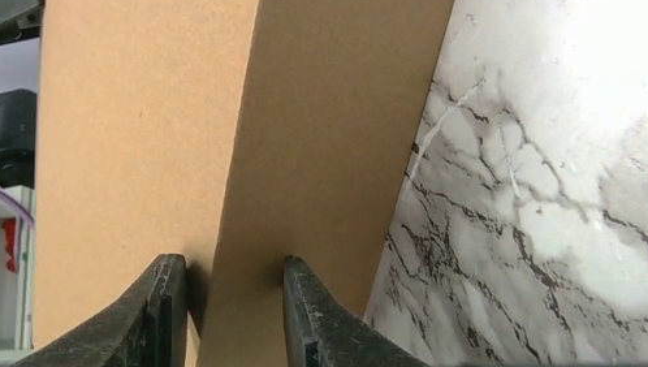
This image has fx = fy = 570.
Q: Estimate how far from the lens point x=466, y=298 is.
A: 14.5 cm
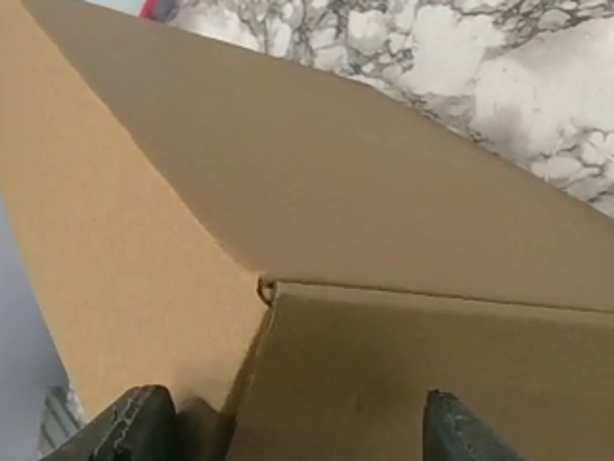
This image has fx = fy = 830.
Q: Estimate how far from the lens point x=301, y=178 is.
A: 19.3 cm
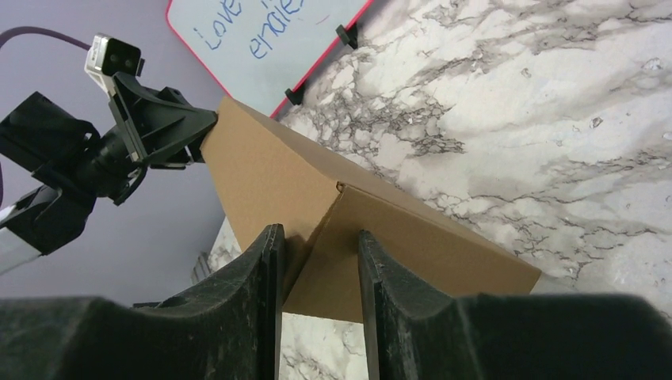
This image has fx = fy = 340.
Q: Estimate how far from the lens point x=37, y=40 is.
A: 60.2 cm
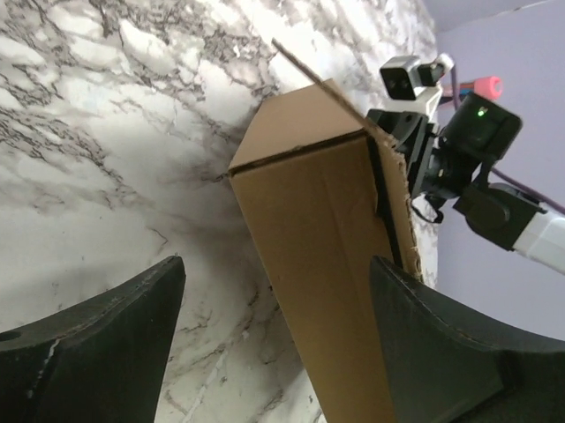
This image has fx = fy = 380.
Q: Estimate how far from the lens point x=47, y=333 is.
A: 7.6 cm
